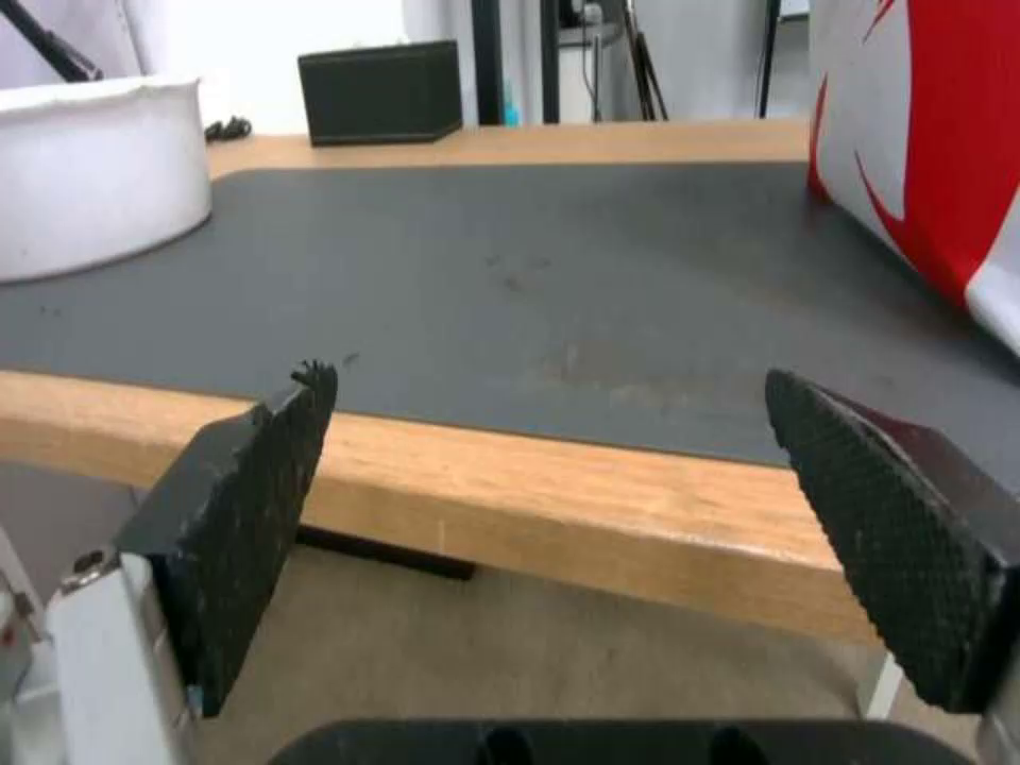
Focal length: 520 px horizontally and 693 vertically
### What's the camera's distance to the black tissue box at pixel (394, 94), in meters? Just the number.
0.711

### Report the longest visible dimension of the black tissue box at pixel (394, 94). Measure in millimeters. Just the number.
222

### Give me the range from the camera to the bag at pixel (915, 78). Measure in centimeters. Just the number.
22.7

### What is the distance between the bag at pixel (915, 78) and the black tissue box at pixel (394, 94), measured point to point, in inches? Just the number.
24.5

